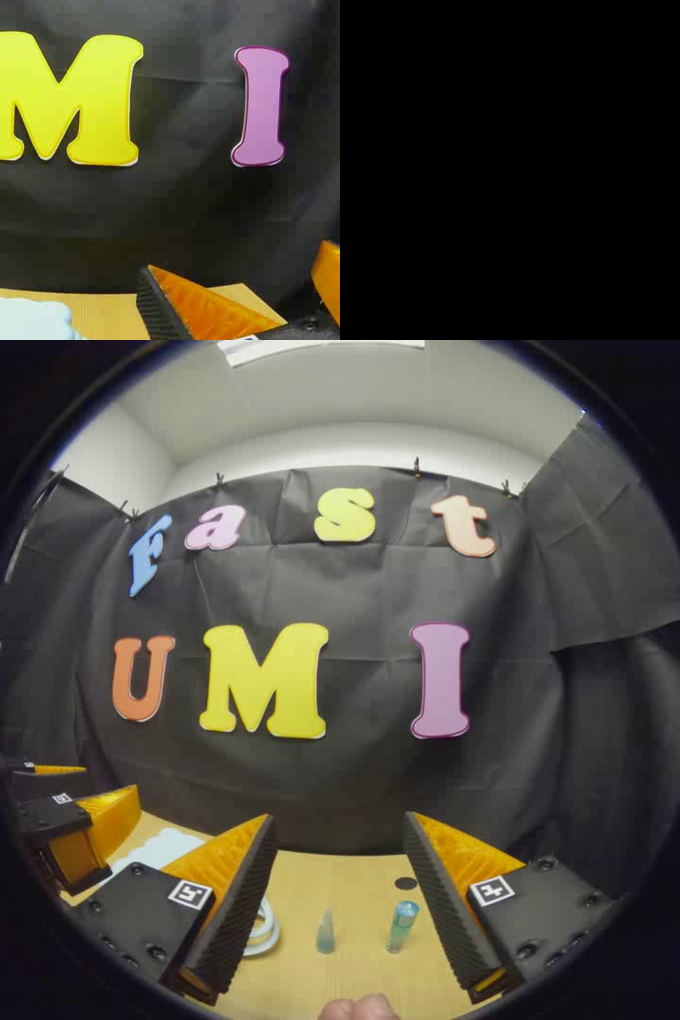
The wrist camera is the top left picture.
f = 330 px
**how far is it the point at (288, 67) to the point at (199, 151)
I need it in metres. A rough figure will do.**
0.32

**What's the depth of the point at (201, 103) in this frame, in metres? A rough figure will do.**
0.62

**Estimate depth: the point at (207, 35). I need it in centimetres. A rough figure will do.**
60

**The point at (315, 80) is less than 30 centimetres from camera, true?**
no

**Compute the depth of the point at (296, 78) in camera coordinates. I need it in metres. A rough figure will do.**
0.68

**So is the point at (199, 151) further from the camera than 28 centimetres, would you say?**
yes

